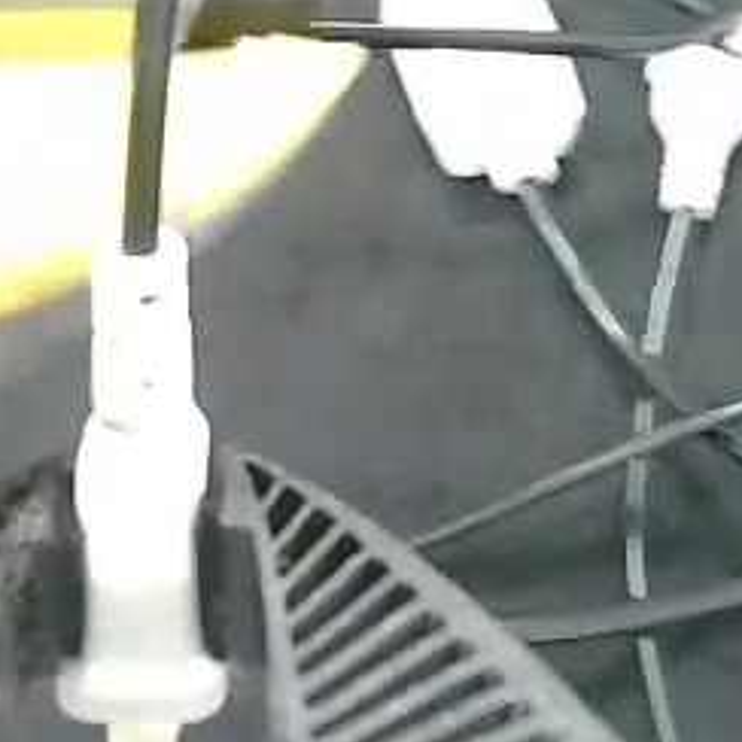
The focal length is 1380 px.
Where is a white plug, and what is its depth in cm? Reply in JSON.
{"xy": [707, 89], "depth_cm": 29.0}
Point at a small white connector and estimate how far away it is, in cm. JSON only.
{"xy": [138, 679], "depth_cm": 11.6}
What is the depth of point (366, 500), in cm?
25.8
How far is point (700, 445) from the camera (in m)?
0.26
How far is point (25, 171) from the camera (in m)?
0.12
